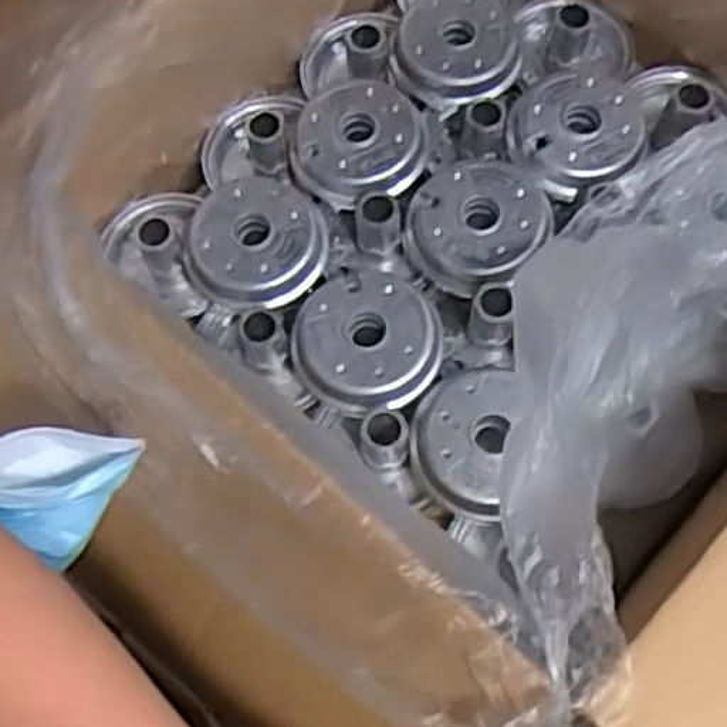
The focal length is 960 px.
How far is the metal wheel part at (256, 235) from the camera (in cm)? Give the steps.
Edges: (183, 242), (329, 242)
True size ~ 9.1 cm
Size in pixels = 329 - 183 = 146 px
Distance = focal length * true size / size in pixels = 960 * 9.1 / 146 = 59.8 cm
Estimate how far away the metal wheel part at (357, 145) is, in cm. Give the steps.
Edges: (290, 144), (426, 144)
True size ~ 8.8 cm
Size in pixels = 426 - 290 = 136 px
Distance = focal length * true size / size in pixels = 960 * 8.8 / 136 = 62.1 cm
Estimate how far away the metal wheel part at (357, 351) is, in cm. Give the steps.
Edges: (289, 342), (443, 342)
True size ~ 9.2 cm
Size in pixels = 443 - 289 = 154 px
Distance = focal length * true size / size in pixels = 960 * 9.2 / 154 = 57.4 cm
